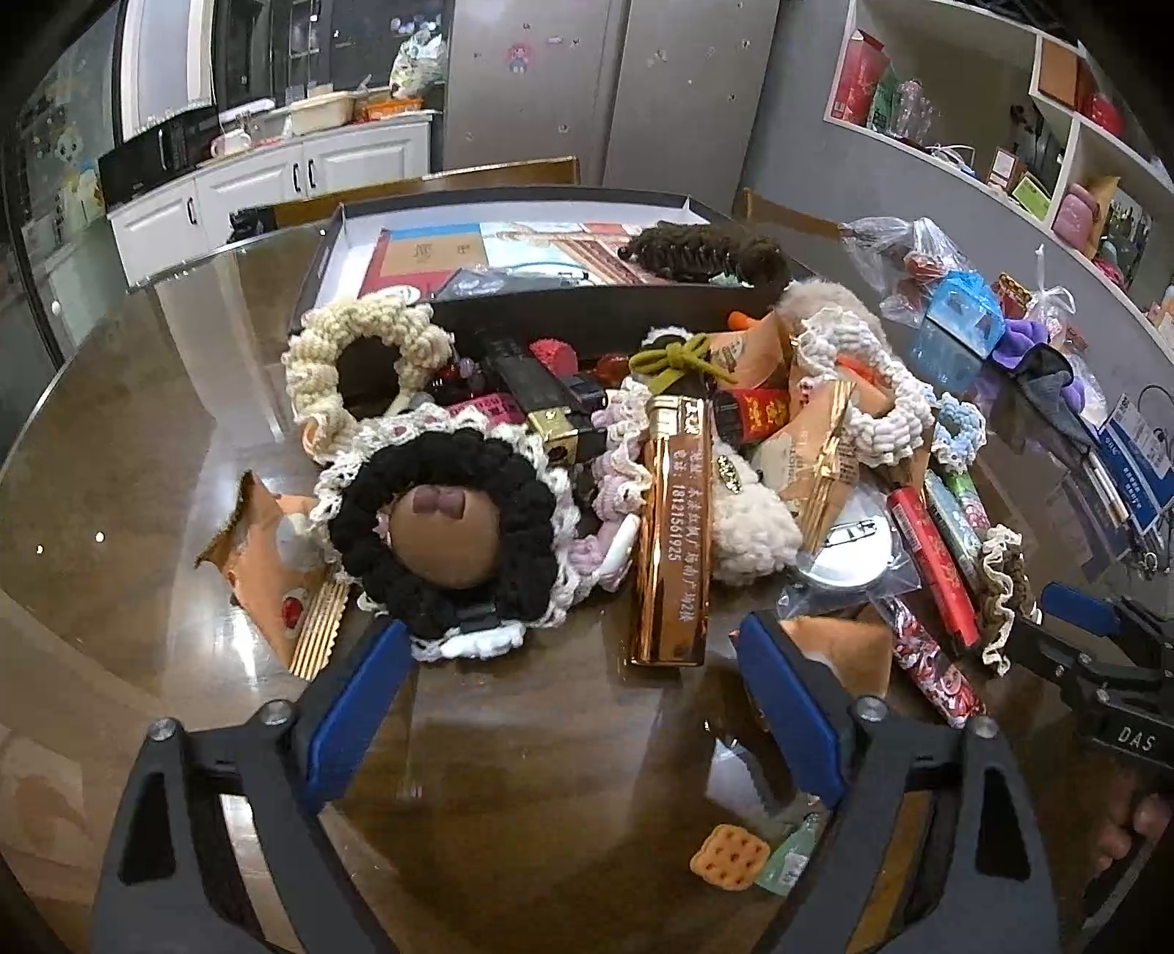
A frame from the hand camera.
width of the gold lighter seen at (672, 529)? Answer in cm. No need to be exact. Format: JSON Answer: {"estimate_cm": 2}
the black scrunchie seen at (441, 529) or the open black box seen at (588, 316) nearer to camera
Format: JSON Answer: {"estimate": "black scrunchie"}
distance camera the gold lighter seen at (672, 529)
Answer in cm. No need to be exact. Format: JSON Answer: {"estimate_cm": 12}
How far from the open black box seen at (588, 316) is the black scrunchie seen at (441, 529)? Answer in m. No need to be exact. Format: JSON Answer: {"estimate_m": 0.12}
